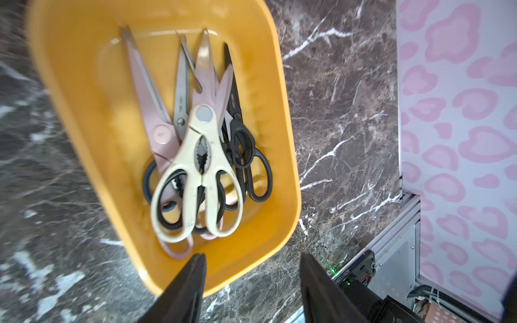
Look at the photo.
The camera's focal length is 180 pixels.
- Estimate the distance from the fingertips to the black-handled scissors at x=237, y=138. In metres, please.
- The Euclidean distance from the gripper fingertips to the black-handled scissors at x=237, y=138 is 0.134 metres.
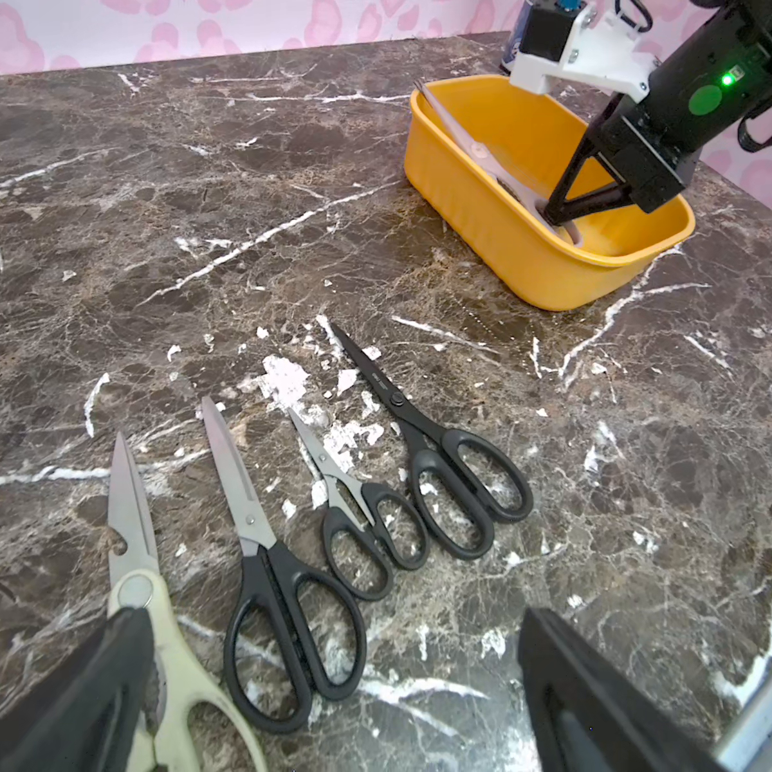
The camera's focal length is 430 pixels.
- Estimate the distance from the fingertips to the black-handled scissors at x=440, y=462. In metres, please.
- The Euclidean distance from the gripper fingertips to the black-handled scissors at x=440, y=462 is 0.178 metres.
